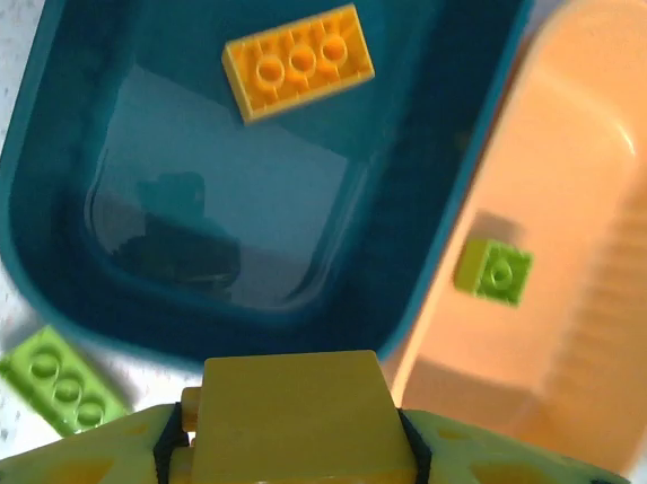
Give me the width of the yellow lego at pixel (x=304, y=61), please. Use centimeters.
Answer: Best guess: 3.4 centimeters.
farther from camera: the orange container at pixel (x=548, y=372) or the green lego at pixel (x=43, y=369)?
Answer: The orange container, by depth.
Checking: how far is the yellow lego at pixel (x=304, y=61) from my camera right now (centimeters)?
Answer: Its depth is about 20.0 centimeters.
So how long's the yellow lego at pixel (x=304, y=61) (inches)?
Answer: Estimated 2.6 inches.
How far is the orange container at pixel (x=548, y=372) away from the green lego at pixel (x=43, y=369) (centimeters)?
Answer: That's roughly 30.2 centimeters.
